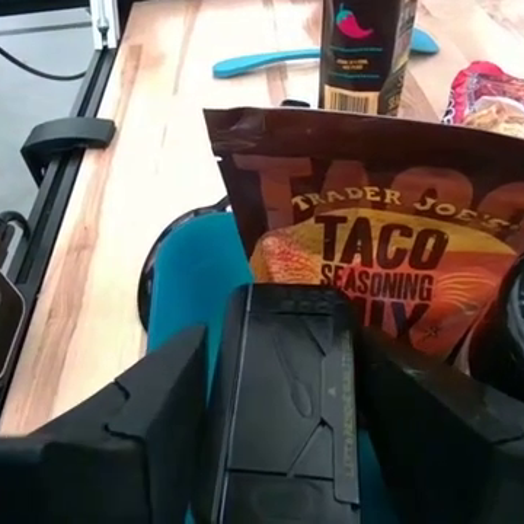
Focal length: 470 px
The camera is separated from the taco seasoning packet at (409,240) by 115 millimetres.
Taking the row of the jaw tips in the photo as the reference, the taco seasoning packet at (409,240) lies above it.
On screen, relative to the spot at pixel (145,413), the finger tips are higher.
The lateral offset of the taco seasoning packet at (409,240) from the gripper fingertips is 31 millimetres right.
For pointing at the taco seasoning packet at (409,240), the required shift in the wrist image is up.
